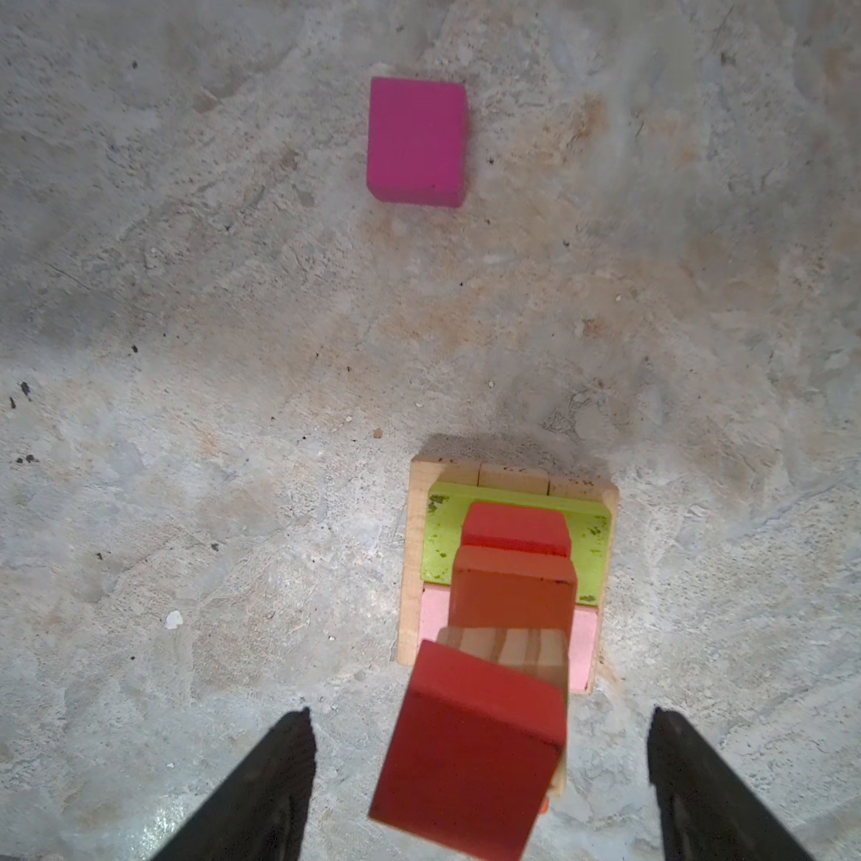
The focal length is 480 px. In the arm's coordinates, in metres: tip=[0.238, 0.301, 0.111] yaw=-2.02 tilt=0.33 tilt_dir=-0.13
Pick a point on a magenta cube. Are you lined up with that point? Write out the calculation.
Magenta cube: pixel (420, 115)
Spot straight below the gripper: (473, 741)
Offset right in the image ≈ -0.025 m
Offset up in the image ≈ 0.143 m
Image right, in the arm's axes = (cos(yaw), sin(yaw)) = (cos(-2.02), sin(-2.02)) = (-0.434, -0.901)
Image up, in the arm's axes = (-sin(yaw), cos(yaw)) = (0.901, -0.434)
Move = offset right · image right + offset up · image up = -0.025 · (-0.434, -0.901) + 0.143 · (0.901, -0.434) = (0.140, -0.040) m
Target = tip + move = (0.238, 0.301) + (0.140, -0.040) = (0.378, 0.261) m
Length of the move = √(0.140² + (-0.040)²) = 0.146 m
Lined up (within 0.02 m)? 0.146 ≥ 0.02, so no
